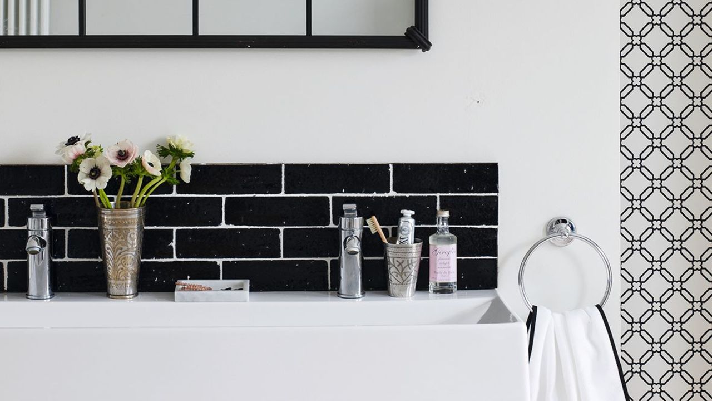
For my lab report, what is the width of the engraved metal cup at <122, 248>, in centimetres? 7.1 centimetres.
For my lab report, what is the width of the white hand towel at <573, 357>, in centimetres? 18.6 centimetres.
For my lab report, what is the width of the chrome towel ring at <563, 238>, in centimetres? 15.1 centimetres.
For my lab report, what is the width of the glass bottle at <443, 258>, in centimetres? 5.0 centimetres.
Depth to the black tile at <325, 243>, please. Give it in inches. 68.0 inches.
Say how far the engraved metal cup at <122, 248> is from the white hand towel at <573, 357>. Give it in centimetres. 83.1 centimetres.
